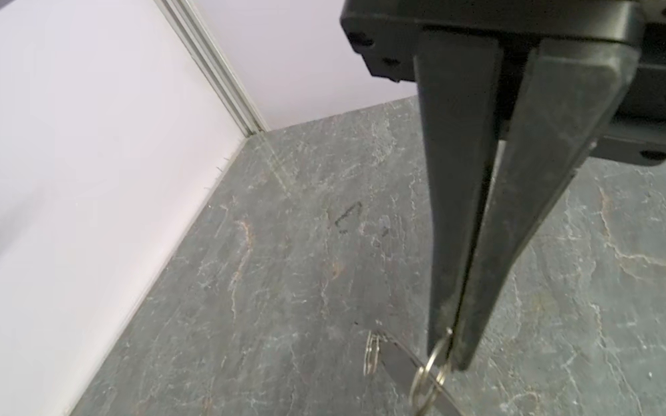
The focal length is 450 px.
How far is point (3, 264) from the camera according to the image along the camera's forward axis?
532mm

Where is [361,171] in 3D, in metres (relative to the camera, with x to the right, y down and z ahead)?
(0.039, -0.045, 0.602)

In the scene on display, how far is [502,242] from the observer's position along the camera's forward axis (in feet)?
0.35

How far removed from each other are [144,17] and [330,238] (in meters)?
0.48

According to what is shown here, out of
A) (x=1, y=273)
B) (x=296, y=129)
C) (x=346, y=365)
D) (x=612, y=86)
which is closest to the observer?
(x=612, y=86)

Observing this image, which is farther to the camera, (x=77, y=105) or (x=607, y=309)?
(x=77, y=105)

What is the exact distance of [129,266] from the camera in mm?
660

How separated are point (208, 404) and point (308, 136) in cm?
42.0

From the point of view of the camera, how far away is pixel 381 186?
56.0cm

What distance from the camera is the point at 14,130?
555 mm

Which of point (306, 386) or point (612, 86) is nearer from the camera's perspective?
point (612, 86)

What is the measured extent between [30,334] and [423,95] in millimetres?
604

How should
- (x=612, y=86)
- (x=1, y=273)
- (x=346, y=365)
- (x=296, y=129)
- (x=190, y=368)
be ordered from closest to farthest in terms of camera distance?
(x=612, y=86), (x=346, y=365), (x=190, y=368), (x=1, y=273), (x=296, y=129)

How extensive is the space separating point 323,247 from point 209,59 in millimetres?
452

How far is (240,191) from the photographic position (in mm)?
714

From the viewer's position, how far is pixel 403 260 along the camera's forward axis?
0.46m

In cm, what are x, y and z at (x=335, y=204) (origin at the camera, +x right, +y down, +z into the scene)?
(0.4, -0.4, 57.8)

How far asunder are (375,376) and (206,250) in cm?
34.7

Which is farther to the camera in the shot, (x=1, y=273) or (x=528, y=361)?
(x=1, y=273)

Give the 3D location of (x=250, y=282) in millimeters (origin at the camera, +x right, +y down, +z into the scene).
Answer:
(-100, 85, 548)

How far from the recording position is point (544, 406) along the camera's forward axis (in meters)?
0.31

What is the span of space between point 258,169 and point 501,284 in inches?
26.02

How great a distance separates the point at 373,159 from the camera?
0.61 meters
